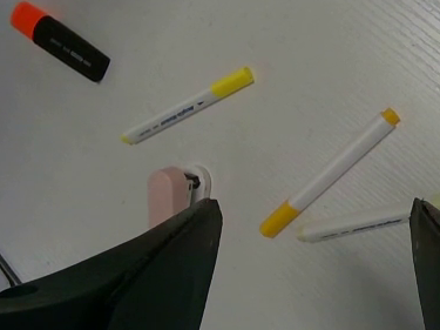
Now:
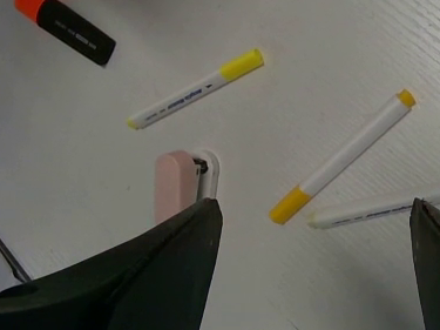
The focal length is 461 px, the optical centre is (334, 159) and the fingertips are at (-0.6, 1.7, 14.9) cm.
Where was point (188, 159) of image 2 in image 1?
[180, 174]
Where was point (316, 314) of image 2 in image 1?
[306, 324]
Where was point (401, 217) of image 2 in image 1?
[387, 231]
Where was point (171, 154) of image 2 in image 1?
[164, 170]
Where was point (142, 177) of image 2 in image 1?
[136, 191]
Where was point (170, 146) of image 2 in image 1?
[163, 162]
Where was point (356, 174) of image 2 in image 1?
[343, 189]
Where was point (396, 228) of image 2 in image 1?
[382, 241]
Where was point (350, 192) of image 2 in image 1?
[337, 206]
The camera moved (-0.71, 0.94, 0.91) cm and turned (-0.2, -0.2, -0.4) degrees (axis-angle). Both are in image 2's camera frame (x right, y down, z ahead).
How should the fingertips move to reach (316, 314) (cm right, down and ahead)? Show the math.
Match in image 1: (306, 324)
Lens distortion: small, but the parallax is too slight for a reliable depth
Depth ≈ 30.5 cm
Right of the camera = (x − centre x) × depth ÷ focal length = (316 − 334) × 30.5 ÷ 461 = -1.2 cm
Down from the camera = (y − centre y) × depth ÷ focal length = (314 − 159) × 30.5 ÷ 461 = 10.3 cm
From the fingertips = (right, down, depth) − fingertips = (-1.2, 10.3, 30.5) − (-0.6, 1.7, 14.9) = (-0.6, 8.6, 15.6) cm
Would the fingertips close on that exact spot? no
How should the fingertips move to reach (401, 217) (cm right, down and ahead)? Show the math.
Match in image 1: (387, 231)
Lens distortion: small
Corrected for the turn = (387, 231) rotated by (0.2, 0.2, 0.4) degrees = (388, 230)
Disparity in x = 388 − 401 = -13 px
Pixels from centre = 388 − 334 = 54 px
Depth = (focal length × move right − pixels from centre × move ahead) ÷ disparity = (461 × (-0.71) − 54 × 0.91) ÷ (-13) = (-327.31 − 49.14) ÷ (-13) = -376.45 ÷ (-13) = 29.0 cm
Right of the camera = (x − centre x) × depth ÷ focal length = (401 − 334) × 29.0 ÷ 461 = 4.2 cm
Down from the camera = (y − centre y) × depth ÷ focal length = (217 − 159) × 29.0 ÷ 461 = 3.6 cm
From the fingertips = (right, down, depth) − fingertips = (4.2, 3.6, 29.0) − (-0.6, 1.7, 14.9) = (4.8, 1.9, 14.1) cm
Would the fingertips close on that exact spot? no
